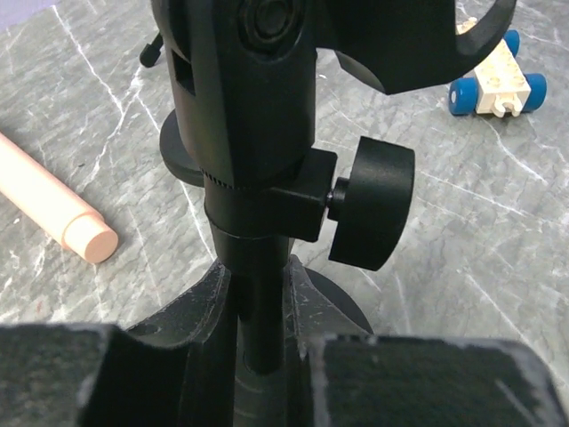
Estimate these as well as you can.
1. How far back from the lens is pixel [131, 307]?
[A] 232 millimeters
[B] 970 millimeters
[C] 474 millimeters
[A] 232 millimeters
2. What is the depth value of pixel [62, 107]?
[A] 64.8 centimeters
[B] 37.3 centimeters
[B] 37.3 centimeters
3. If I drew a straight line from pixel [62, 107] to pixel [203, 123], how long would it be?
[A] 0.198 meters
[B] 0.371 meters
[B] 0.371 meters
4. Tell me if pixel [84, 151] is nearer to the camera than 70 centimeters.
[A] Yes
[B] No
[A] Yes
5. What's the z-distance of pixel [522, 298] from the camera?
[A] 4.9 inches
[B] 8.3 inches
[B] 8.3 inches
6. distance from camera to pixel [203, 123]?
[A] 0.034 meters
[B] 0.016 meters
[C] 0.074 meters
[C] 0.074 meters
